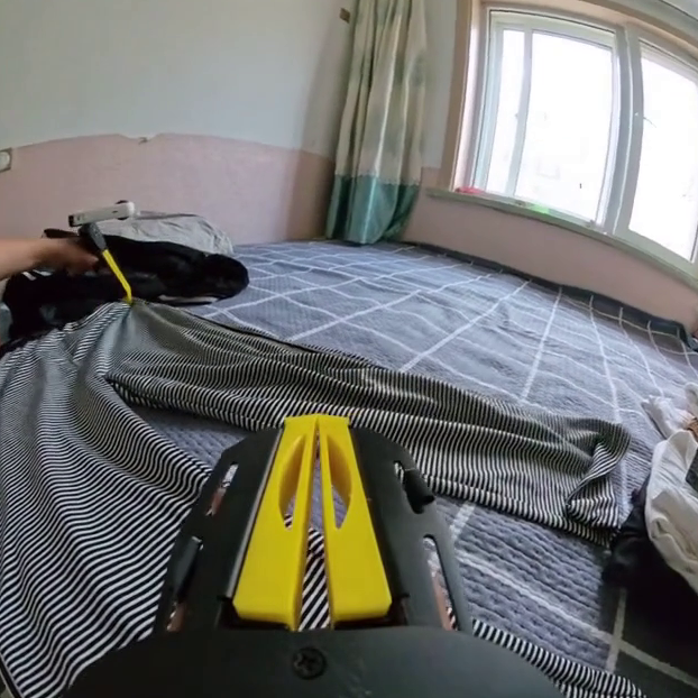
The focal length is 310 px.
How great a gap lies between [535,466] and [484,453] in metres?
0.060

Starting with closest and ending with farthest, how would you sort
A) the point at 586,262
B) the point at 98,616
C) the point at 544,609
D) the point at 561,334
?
the point at 98,616 → the point at 544,609 → the point at 561,334 → the point at 586,262

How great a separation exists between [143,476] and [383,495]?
0.703 feet

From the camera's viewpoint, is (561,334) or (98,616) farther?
(561,334)

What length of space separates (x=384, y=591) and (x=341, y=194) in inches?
70.35

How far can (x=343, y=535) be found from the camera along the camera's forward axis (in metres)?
0.065

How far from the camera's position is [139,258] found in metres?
0.589

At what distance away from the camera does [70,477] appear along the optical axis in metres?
0.176

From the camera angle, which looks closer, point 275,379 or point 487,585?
point 487,585

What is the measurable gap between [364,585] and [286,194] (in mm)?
1708

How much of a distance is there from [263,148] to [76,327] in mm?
1287

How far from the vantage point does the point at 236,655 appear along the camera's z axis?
0.109ft

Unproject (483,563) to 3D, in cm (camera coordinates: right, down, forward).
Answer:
(10.0, 14.7, 17.6)

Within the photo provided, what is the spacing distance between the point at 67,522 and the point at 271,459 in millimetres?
197

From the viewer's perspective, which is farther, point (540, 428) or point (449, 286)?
point (449, 286)

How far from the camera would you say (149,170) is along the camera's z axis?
95.9cm

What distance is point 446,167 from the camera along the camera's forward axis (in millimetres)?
1493

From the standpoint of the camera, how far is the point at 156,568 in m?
0.136

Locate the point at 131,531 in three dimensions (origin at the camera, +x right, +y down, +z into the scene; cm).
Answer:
(-14.6, 11.3, 15.2)

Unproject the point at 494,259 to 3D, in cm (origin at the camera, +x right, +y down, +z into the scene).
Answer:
(71.5, -46.6, 147.9)

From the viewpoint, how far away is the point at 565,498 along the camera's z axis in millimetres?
238

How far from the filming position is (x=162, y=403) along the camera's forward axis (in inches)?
10.85

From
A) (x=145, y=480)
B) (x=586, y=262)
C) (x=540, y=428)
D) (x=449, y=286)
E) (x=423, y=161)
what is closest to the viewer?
(x=145, y=480)
